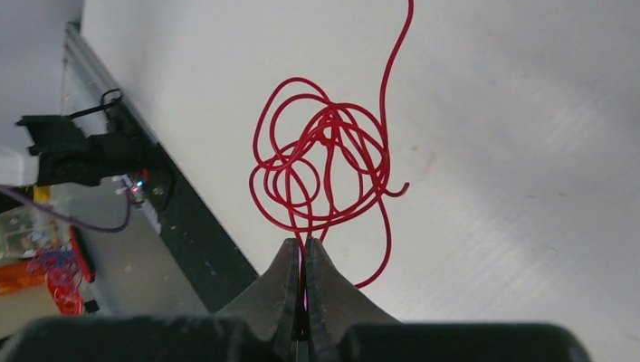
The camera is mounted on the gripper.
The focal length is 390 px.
* **distance camera to the point at (28, 353):** 3 cm.
* **the point at (104, 74) depth (from camera):** 62 cm.
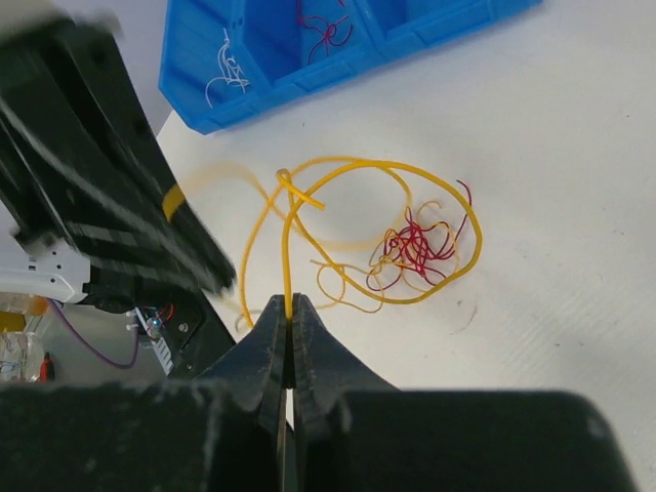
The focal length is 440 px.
* **distance camera to the point at (461, 206):** 44 cm.
* **the point at (359, 68) depth (from camera):** 51 cm.
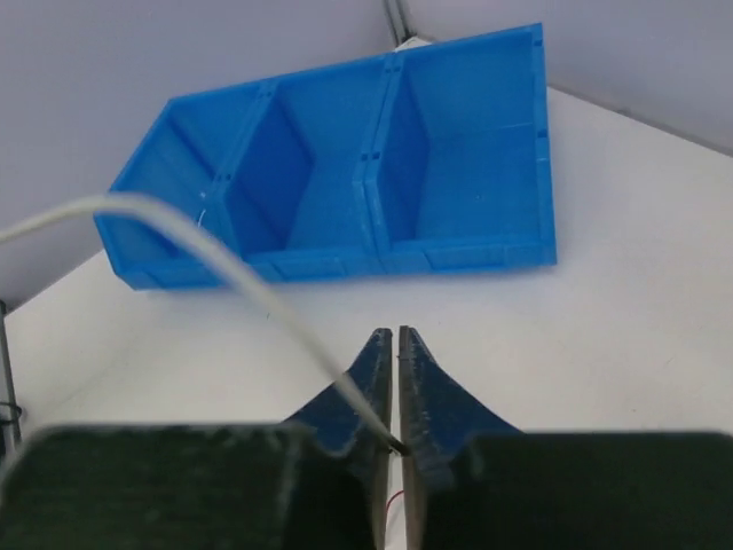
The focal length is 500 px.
* **distance camera to the point at (679, 366):** 35 cm.
* **the point at (365, 358) depth (from camera):** 12 cm.
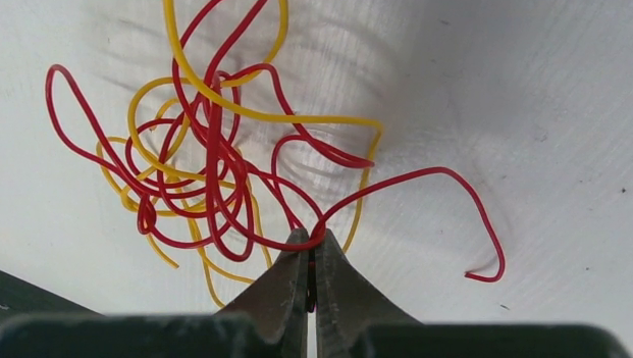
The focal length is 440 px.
* **distance camera to the point at (522, 193):** 14 cm.
* **the point at (319, 87) depth (from camera):** 14 cm.
